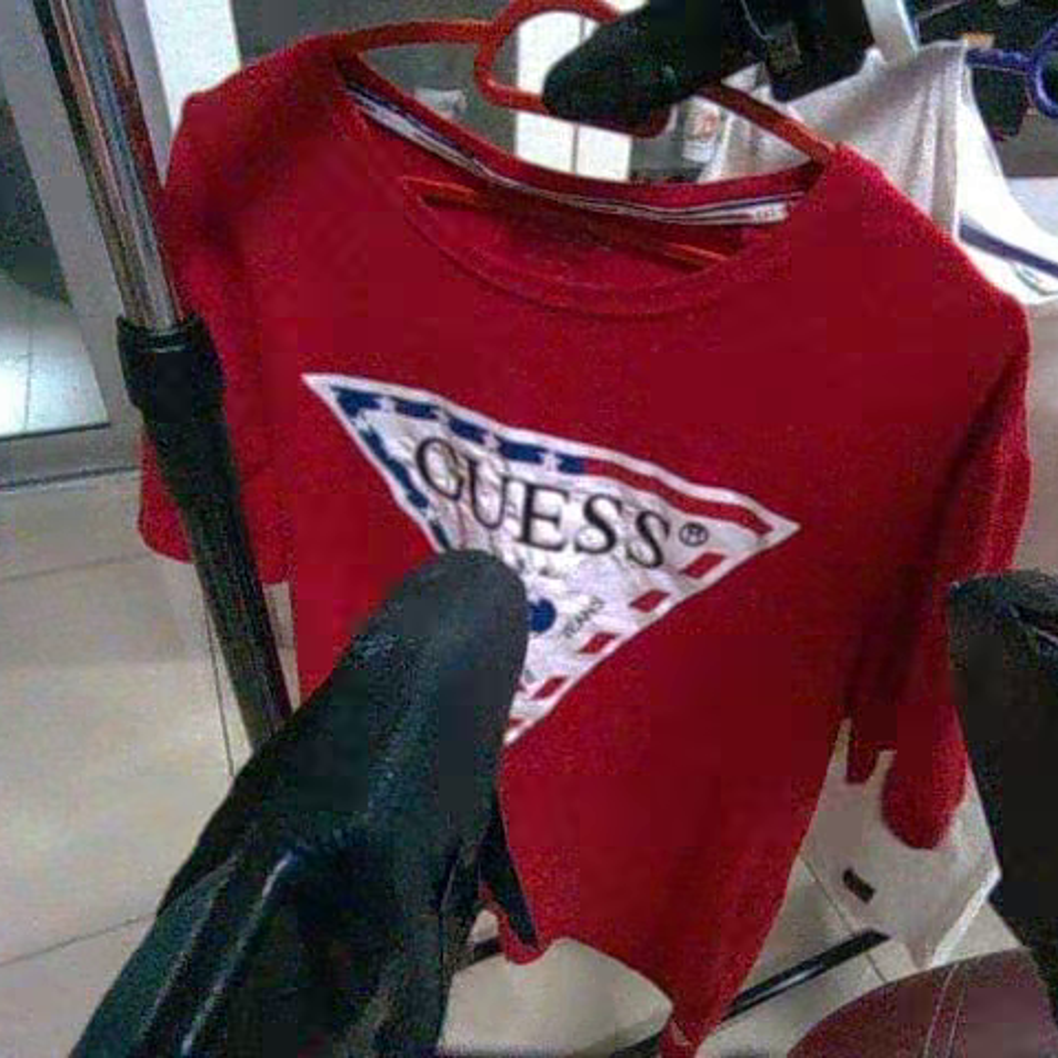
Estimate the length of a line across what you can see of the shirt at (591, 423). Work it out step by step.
True size ~ 44.2 cm
Edges: (253, 66), (953, 806)
Apparent size = sqrt((953 - 253)**2 + (806 - 66)**2) = 1019 px
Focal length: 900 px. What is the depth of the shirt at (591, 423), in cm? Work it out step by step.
Distance from the camera = focal length * true size / apparent size = 900 * 44.2 / 1019 = 39.0 cm
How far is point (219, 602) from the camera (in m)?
0.392
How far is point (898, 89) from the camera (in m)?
0.438
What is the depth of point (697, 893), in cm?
58.6
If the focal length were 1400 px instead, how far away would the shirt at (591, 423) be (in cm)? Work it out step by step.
Distance from the camera = focal length * true size / apparent size = 1400 * 44.2 / 1019 = 60.7 cm
